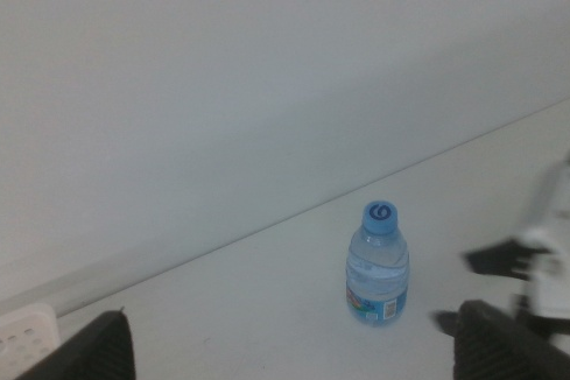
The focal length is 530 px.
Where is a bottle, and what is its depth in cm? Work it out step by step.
Location: (378, 250)
Opposite edges: (346, 263), (408, 263)
Apparent size = 408 - 346 = 62 px
True size ≈ 6.0 cm
Distance = focal length × true size / apparent size = 530 × 6.0 / 62 = 51.3 cm
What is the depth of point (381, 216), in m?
0.48
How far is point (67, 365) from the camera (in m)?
0.09
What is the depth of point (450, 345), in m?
0.58
